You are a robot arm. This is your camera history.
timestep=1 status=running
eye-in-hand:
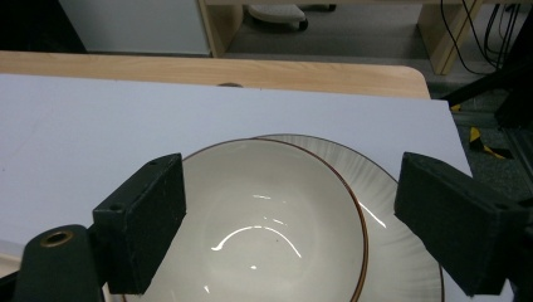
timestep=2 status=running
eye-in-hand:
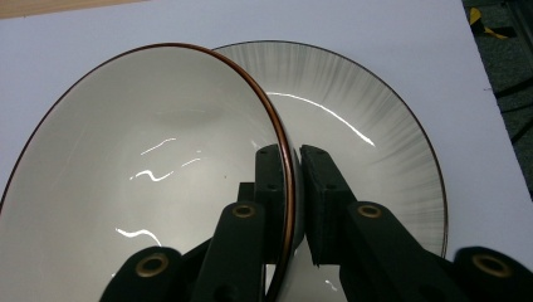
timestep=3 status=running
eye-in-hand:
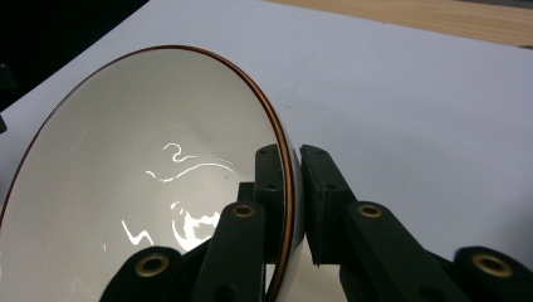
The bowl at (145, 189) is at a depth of 13.7 cm.
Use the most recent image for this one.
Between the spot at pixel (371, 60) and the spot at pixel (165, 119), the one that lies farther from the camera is the spot at pixel (371, 60).
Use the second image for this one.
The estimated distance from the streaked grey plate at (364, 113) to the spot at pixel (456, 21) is 10.7 cm.
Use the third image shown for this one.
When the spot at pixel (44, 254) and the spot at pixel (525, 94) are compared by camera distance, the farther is the spot at pixel (525, 94).
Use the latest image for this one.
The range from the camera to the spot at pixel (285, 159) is 7.8 cm.
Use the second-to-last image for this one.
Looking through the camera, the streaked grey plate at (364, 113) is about 15.1 cm away.
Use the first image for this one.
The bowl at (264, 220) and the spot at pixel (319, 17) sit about 186.4 cm from each other.
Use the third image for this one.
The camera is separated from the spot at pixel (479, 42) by 26.9 cm.
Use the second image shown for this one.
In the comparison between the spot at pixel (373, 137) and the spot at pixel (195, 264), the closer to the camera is the spot at pixel (195, 264).
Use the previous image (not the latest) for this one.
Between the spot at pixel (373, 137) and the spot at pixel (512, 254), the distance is 8.0 cm.
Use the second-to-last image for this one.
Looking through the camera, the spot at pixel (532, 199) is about 13.3 cm away.
